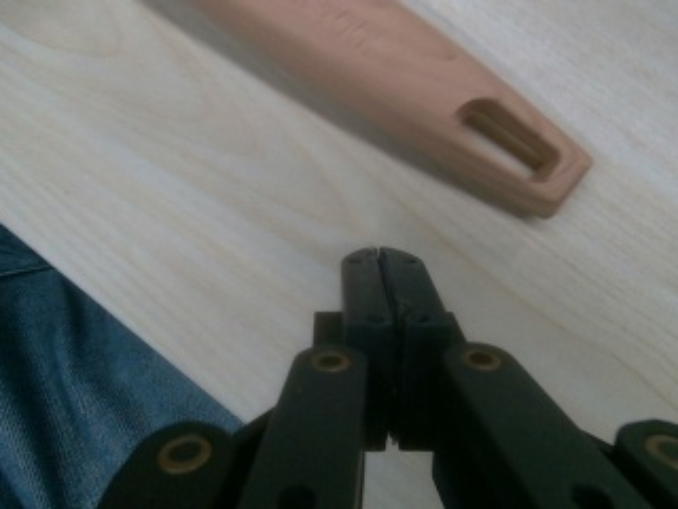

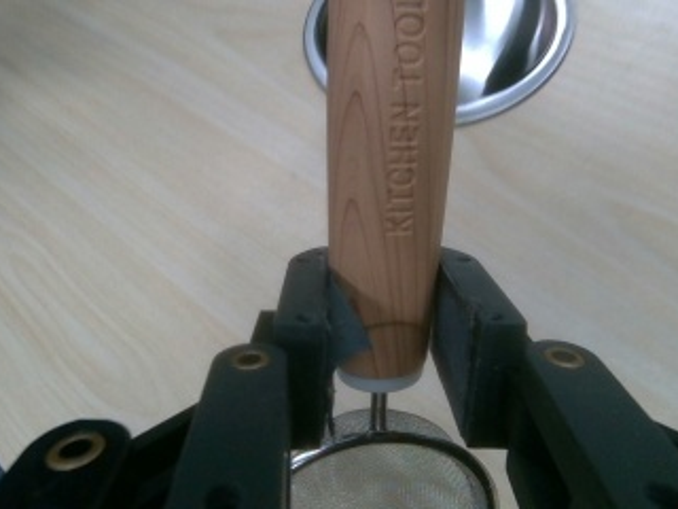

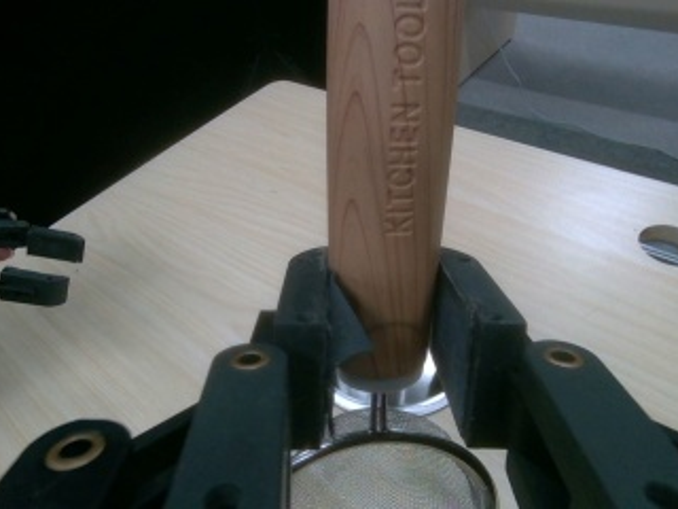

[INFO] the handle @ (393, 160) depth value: 8.1 cm.
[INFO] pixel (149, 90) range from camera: 121.8 cm.
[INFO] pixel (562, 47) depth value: 217.6 cm.
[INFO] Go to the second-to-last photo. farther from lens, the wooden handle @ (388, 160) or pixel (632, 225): Pixel (632, 225).
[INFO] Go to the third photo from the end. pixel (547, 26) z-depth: 10.4 cm.
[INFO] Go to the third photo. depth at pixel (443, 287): 9.1 cm.
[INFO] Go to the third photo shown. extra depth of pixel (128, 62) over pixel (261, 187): 62.5 cm.
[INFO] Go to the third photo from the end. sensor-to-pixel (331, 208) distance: 12.0 cm.
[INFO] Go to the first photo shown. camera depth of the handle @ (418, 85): 10.6 cm.
